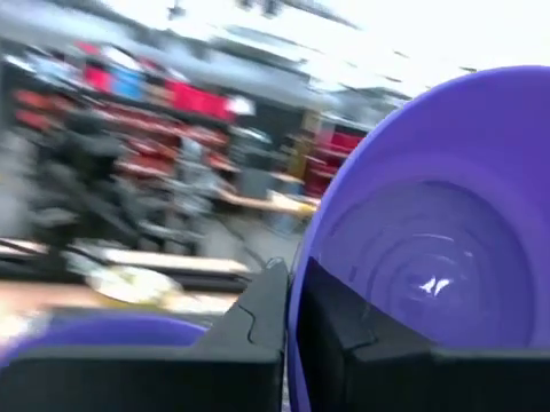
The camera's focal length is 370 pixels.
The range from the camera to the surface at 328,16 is 162 inches.
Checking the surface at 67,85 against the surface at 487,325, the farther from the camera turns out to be the surface at 67,85.
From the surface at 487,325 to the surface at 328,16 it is 179 inches.
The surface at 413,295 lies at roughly 5 inches from the camera.
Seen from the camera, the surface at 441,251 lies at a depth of 5 inches.
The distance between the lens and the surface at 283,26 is 164 inches.
